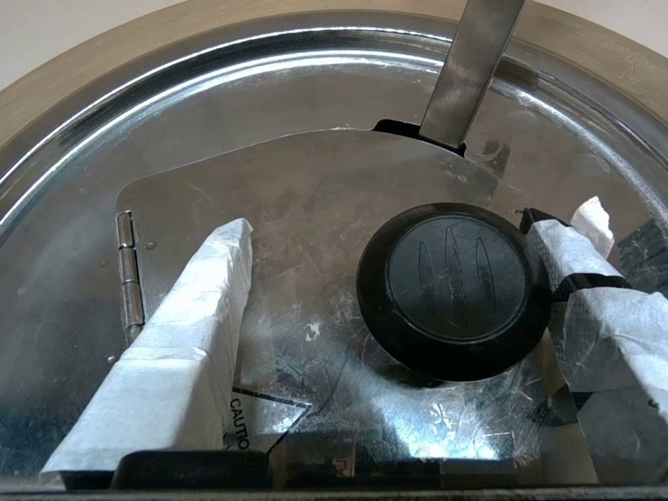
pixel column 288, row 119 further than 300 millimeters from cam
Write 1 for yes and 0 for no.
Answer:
0
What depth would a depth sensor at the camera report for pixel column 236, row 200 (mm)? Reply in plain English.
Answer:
I'd estimate 130 millimeters.
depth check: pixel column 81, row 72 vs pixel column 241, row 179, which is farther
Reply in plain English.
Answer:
The more distant is pixel column 81, row 72.
